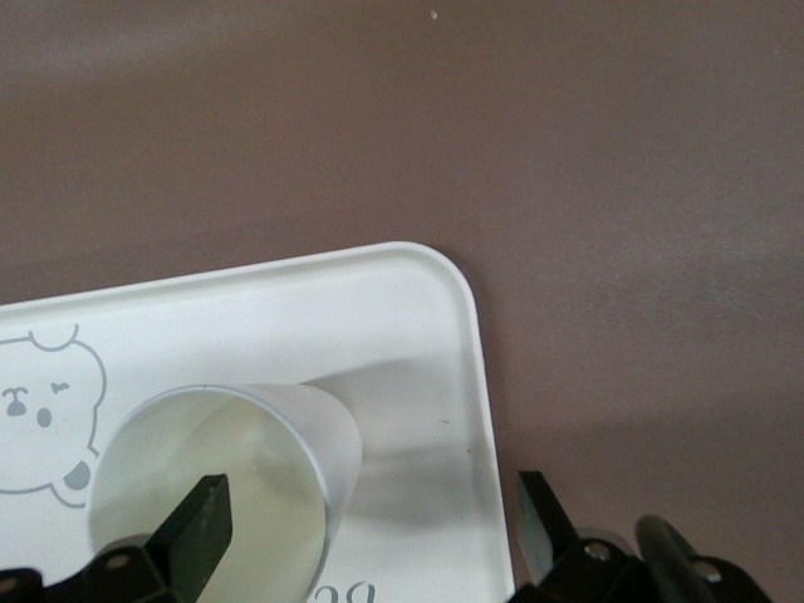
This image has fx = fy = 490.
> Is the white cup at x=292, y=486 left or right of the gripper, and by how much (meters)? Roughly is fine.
0.04 meters to the left.
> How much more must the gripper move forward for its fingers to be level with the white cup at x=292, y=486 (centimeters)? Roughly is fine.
5 centimeters.
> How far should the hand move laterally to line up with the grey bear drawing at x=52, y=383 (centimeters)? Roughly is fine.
17 centimeters to the left.
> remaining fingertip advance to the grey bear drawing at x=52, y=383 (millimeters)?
82 millimeters.
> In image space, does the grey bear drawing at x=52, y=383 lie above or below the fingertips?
Above.
